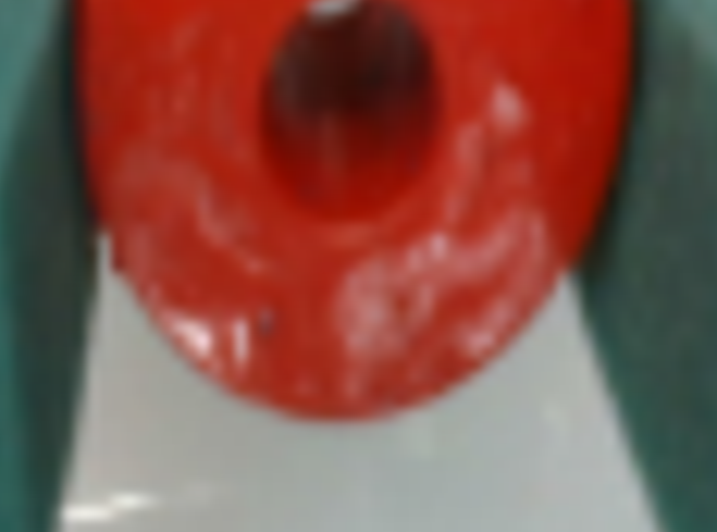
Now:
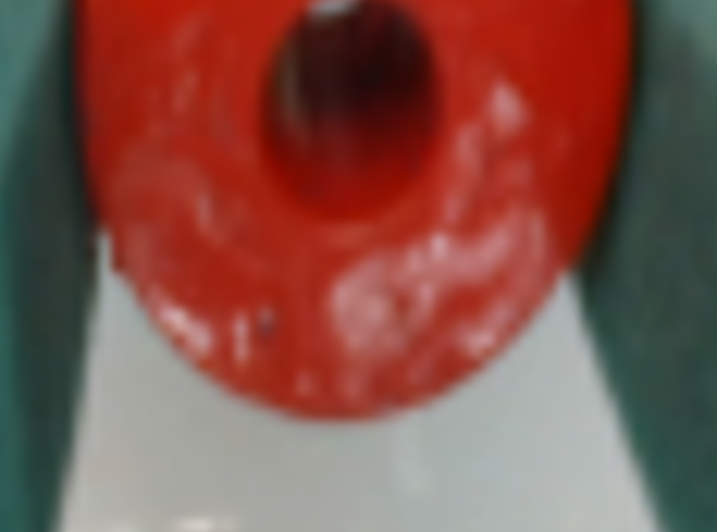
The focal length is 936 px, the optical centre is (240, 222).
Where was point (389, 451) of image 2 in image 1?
[392, 503]
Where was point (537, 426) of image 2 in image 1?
[551, 476]
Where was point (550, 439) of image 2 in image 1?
[564, 489]
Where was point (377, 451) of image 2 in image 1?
[378, 503]
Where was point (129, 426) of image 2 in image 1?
[111, 476]
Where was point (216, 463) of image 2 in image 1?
[205, 515]
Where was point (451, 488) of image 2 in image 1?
out of view
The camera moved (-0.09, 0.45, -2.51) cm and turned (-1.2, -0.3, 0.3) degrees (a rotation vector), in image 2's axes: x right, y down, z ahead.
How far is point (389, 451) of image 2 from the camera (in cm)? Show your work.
Same point in image 1: (392, 503)
Lens distortion: too large to triangulate
Estimated depth ≈ 32.7 cm
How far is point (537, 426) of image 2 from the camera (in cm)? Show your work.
Same point in image 1: (551, 476)
Lens distortion: too large to triangulate
Estimated depth ≈ 32.6 cm
